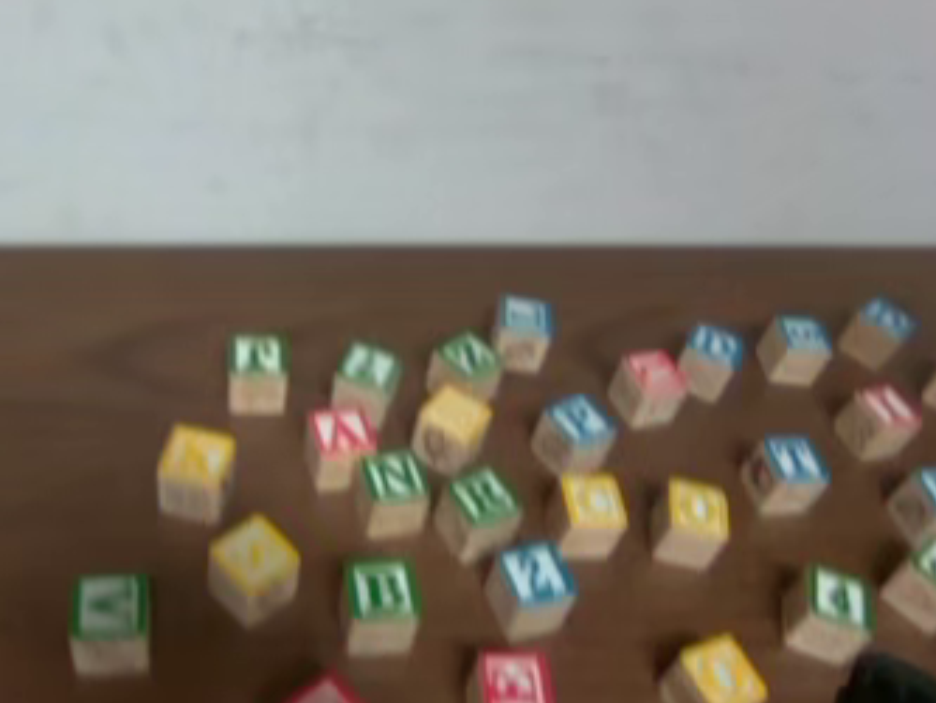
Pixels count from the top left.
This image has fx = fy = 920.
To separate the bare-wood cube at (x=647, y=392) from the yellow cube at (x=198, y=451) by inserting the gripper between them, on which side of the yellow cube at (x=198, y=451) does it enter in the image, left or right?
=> right
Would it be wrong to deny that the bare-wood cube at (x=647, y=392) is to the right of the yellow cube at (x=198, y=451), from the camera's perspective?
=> yes
